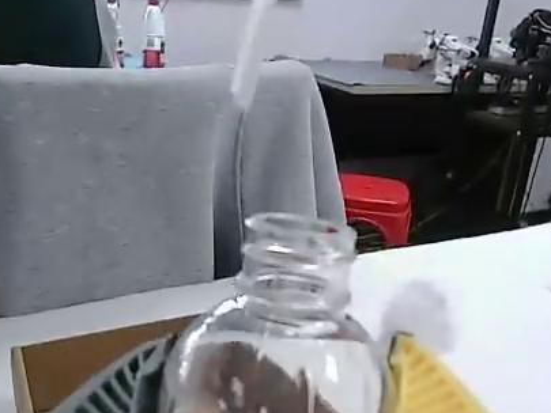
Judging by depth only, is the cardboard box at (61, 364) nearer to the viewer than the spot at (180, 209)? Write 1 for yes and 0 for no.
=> 1
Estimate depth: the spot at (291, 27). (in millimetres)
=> The spot at (291, 27) appears at a camera distance of 1987 millimetres.
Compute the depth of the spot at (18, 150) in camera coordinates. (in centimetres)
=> The camera sees the spot at (18, 150) at a depth of 43.6 centimetres.
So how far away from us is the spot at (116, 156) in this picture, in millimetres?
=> The spot at (116, 156) lies at roughly 471 millimetres from the camera.
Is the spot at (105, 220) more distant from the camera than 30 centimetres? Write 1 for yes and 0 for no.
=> 1
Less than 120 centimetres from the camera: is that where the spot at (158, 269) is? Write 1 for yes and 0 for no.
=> 1
